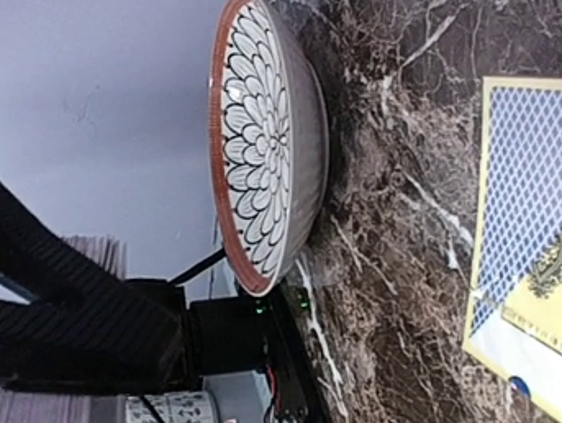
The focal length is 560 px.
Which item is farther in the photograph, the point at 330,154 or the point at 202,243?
the point at 202,243

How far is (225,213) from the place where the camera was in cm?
45.9

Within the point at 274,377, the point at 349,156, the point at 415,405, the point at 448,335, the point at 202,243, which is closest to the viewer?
the point at 448,335

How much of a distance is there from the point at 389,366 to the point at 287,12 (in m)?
0.241

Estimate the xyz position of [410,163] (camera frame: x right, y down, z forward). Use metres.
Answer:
(0.058, -0.021, 0.247)

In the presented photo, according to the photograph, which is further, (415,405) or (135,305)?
(415,405)

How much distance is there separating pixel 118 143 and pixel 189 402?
385 mm

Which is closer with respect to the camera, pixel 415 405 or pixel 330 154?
pixel 415 405

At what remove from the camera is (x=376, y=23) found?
26.1 centimetres

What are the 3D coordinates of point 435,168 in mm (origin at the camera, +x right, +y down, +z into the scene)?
(64, -18, 228)

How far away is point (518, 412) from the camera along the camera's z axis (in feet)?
0.596

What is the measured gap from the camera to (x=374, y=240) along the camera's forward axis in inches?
11.31

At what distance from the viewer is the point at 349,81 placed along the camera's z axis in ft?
0.971

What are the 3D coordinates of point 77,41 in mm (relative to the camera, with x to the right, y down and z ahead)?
(-178, -153, 462)

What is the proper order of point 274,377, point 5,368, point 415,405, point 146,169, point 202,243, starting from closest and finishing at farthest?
point 5,368 < point 415,405 < point 274,377 < point 146,169 < point 202,243

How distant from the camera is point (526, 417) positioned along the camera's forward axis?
0.580 ft

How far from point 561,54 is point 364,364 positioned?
0.670 feet

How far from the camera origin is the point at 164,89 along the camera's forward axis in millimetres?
516

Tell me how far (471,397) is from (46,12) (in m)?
0.436

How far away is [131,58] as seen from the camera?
1.601 ft

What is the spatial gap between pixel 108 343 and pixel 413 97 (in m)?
0.196

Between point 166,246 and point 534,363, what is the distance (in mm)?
531

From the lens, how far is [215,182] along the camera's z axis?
0.469 metres
